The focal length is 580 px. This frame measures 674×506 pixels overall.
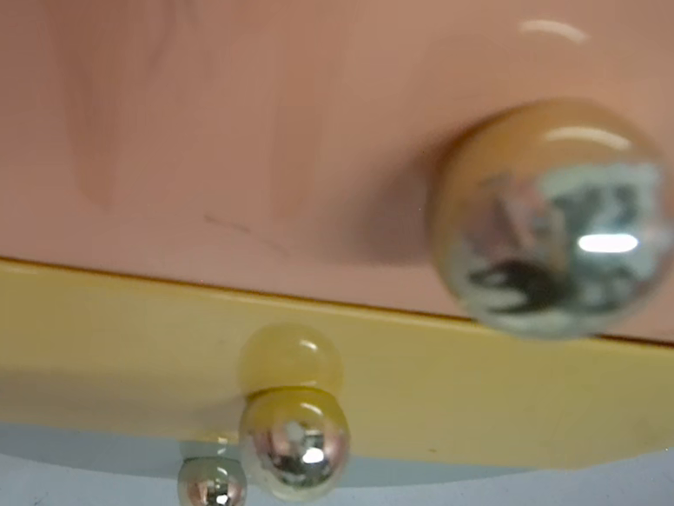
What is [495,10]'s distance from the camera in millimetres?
54

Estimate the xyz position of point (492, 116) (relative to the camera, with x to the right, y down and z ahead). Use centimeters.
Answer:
(1.3, -1.2, 5.9)

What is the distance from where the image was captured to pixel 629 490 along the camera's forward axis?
332 millimetres

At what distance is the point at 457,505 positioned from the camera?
28.9 cm

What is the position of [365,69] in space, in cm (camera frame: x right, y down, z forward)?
(0.2, -1.5, 5.5)

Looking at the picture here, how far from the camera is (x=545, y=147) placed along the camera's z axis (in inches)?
2.25

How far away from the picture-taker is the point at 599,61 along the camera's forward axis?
58mm

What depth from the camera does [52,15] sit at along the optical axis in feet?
0.153

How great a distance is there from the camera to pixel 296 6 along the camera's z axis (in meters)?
0.050

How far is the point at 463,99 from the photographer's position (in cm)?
5.8

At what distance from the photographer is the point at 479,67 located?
56mm
